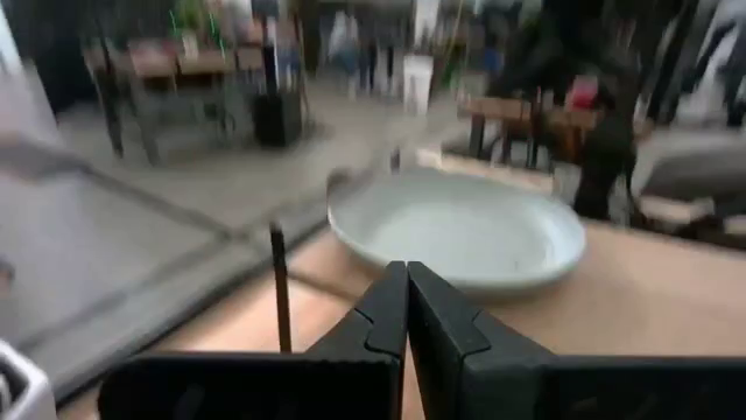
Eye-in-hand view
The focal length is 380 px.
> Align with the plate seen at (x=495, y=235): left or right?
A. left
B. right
B. right
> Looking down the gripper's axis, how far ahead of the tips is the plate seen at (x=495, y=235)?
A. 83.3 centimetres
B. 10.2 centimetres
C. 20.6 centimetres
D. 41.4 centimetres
C. 20.6 centimetres
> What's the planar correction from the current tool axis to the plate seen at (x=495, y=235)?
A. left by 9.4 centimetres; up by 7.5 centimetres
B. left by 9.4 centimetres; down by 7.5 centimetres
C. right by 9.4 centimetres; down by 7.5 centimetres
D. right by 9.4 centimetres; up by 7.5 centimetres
C. right by 9.4 centimetres; down by 7.5 centimetres
